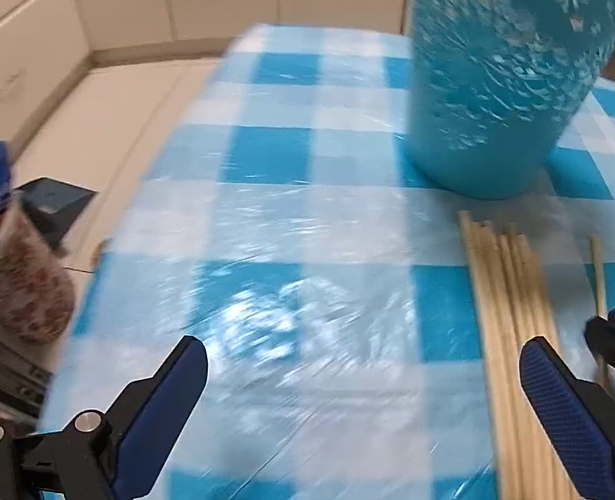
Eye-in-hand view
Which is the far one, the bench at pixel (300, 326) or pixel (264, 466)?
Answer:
the bench at pixel (300, 326)
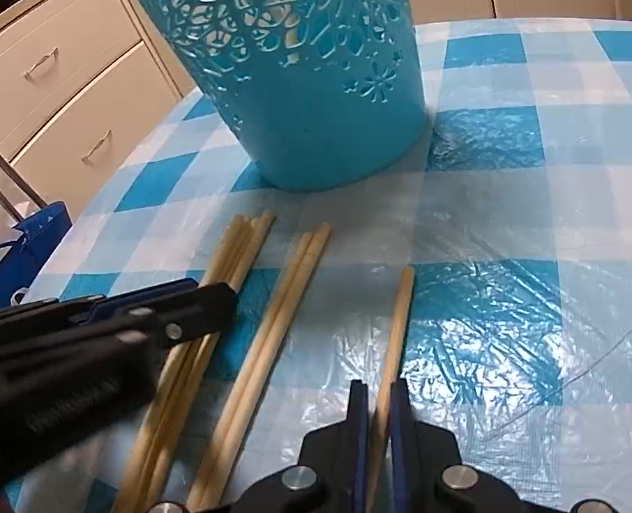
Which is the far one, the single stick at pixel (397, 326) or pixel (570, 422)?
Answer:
the single stick at pixel (397, 326)
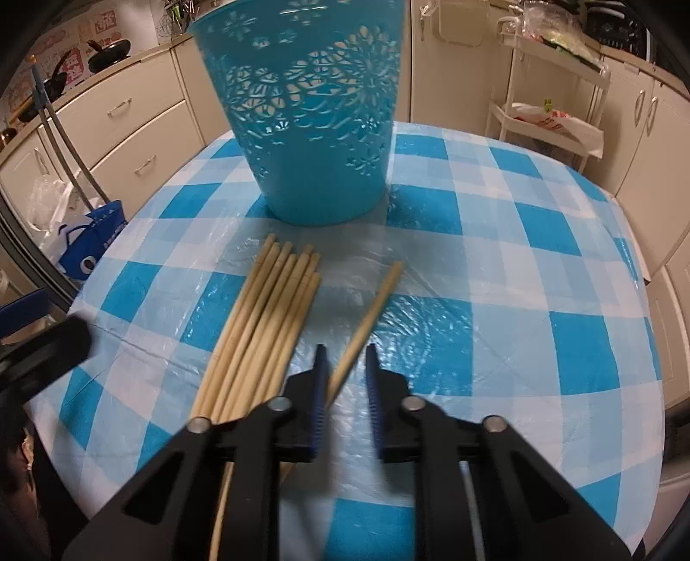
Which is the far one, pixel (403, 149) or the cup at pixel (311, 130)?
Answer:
pixel (403, 149)
